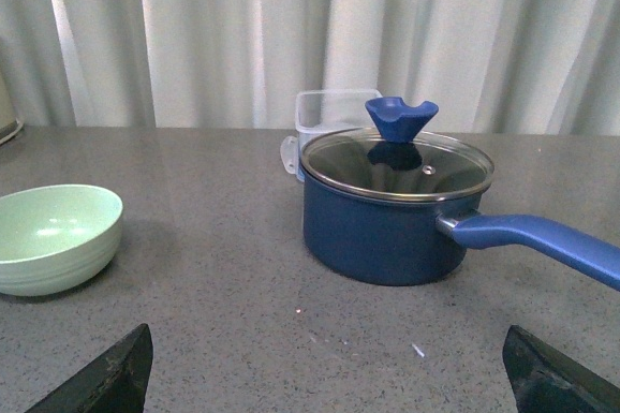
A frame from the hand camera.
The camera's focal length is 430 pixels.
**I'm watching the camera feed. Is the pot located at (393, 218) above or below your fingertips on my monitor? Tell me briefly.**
In the picture, the pot located at (393, 218) is above the fingertips.

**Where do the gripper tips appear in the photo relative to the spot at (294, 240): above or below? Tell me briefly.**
The gripper tips appear below the spot at (294, 240) in the photo.

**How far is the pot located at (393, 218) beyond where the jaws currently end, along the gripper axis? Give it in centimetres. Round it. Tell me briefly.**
Something like 22 centimeters.

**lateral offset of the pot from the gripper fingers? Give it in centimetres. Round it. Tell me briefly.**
It's 8 centimeters right.

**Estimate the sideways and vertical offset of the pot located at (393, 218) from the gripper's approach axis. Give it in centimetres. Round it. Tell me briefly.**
Move the gripper 8 centimeters right and 8 centimeters down.

